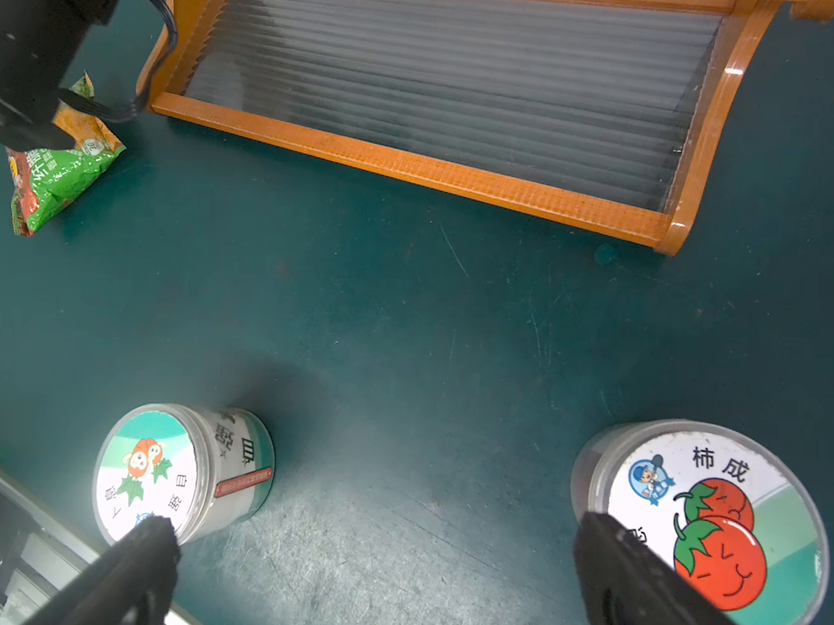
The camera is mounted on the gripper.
The remaining forward travel before the fingers are even with the tomato-lid jar seen at (718, 525) is 60 millimeters.
Moving straight along its axis, the tool tip reaches the level of the orange-fruit jar seen at (143, 458) after 133 millimeters.
Horizontally, the tomato-lid jar seen at (718, 525) is offset from the gripper to the right.
